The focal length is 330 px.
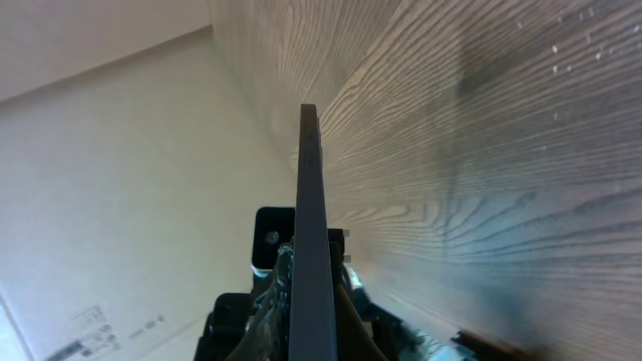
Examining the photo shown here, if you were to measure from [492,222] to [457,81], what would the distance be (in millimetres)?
127

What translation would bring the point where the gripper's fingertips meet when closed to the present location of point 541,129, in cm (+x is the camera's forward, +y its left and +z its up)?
(10.4, -13.7, 6.5)

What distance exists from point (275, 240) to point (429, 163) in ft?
0.595

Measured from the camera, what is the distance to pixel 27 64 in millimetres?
615

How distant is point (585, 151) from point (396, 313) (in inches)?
23.24

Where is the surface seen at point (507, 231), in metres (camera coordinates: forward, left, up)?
(0.270, -0.158, -0.044)

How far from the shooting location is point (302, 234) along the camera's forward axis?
0.087 metres

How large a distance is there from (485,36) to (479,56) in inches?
0.54

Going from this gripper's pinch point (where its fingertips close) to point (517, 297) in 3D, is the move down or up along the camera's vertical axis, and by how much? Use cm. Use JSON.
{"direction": "down", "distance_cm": 7.7}

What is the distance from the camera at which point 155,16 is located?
0.671 meters

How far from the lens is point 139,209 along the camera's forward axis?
75.5 cm

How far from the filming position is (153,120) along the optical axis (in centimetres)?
79.0

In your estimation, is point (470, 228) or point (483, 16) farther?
point (470, 228)

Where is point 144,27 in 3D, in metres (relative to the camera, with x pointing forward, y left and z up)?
(0.683, 0.366, 0.320)

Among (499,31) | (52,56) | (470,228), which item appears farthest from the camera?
(52,56)

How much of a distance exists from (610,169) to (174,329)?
821 millimetres

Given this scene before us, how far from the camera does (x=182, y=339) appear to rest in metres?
0.738

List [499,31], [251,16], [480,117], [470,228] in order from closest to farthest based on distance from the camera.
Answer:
1. [499,31]
2. [480,117]
3. [470,228]
4. [251,16]

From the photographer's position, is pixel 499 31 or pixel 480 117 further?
pixel 480 117

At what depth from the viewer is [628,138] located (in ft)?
0.531

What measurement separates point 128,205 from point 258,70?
1.427 ft

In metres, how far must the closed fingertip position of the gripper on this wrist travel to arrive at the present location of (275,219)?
0.125

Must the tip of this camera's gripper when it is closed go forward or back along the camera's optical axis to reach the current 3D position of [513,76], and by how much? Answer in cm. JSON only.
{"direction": "forward", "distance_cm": 10.2}

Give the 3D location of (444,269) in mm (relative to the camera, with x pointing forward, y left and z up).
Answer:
(399, -156, -111)

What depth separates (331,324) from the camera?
0.065 m

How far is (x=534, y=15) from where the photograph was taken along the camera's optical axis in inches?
6.68

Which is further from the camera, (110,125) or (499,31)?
(110,125)
